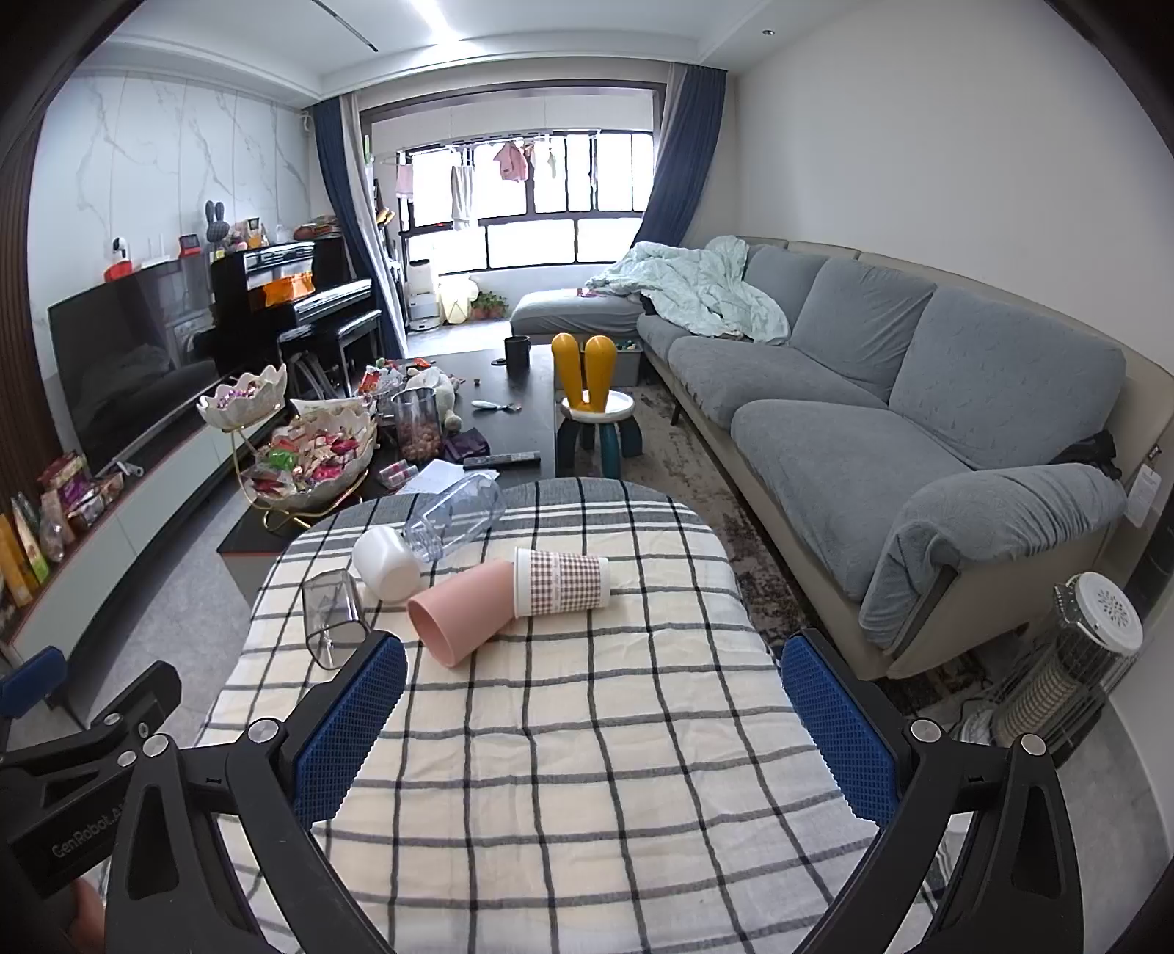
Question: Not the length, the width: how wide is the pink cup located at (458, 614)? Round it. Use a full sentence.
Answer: The pink cup located at (458, 614) is approximately 7 centimeters in width.

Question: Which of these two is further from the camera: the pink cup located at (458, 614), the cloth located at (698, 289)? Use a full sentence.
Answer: In this photo, of the pink cup located at (458, 614) and the cloth located at (698, 289), the more distant one is the cloth.

